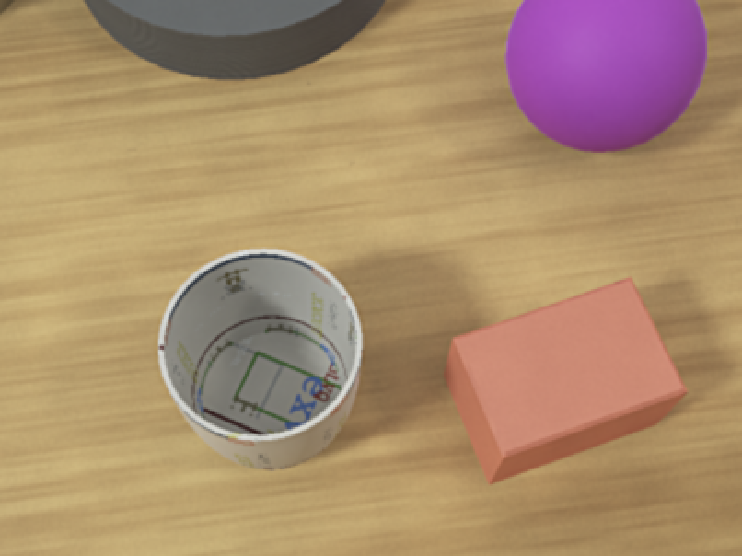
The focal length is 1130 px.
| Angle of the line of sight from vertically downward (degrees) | 23 |
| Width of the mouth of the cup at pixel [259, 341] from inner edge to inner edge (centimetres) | 5 |
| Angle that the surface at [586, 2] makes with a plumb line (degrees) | 67 |
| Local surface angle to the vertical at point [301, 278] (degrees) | 1 |
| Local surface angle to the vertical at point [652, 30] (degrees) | 66 |
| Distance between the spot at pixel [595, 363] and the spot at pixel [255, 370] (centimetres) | 10 |
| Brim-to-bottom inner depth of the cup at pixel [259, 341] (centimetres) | 5 |
